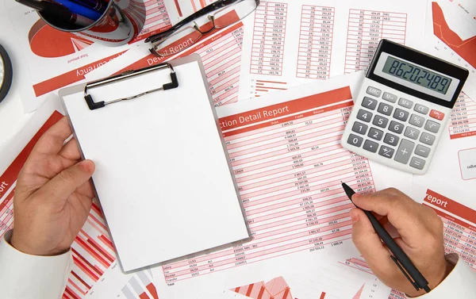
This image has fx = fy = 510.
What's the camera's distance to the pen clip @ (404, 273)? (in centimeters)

I'd say 49.9 centimeters.

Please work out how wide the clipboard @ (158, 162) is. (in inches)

5.9 inches wide.

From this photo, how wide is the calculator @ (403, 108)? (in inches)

Best guess: 4.0 inches.

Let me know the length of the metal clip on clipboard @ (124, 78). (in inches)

That's around 3.9 inches.

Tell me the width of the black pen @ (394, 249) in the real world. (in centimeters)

1.2 centimeters, roughly.

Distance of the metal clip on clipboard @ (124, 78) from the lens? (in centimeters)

Roughly 53.7 centimeters from the viewpoint.

